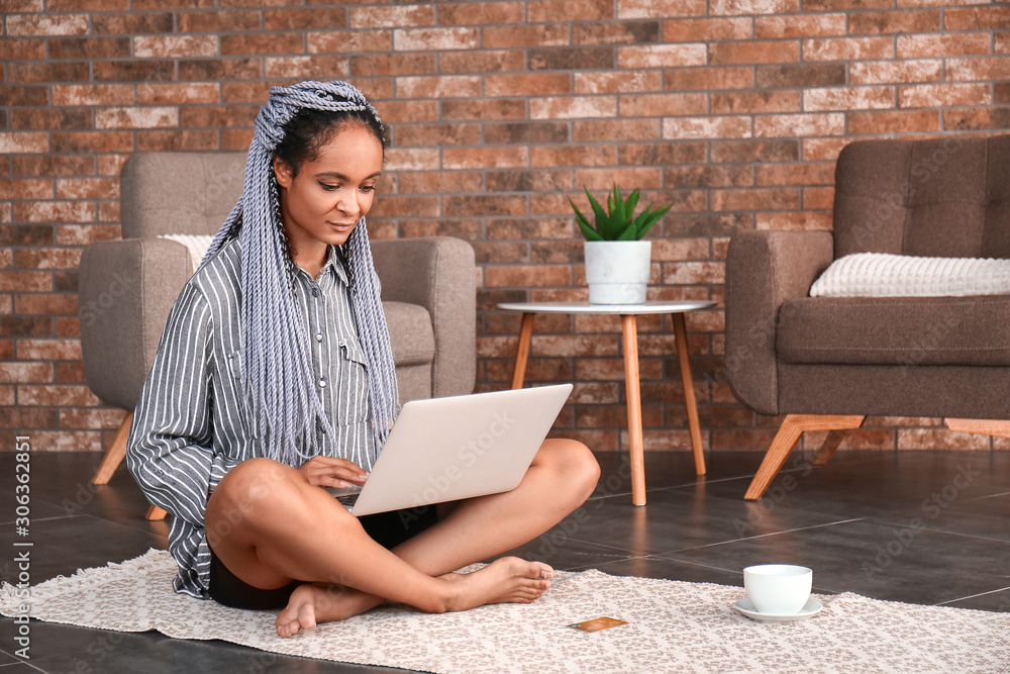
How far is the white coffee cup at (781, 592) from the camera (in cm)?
147.2
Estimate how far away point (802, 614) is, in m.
1.486
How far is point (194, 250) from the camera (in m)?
2.580
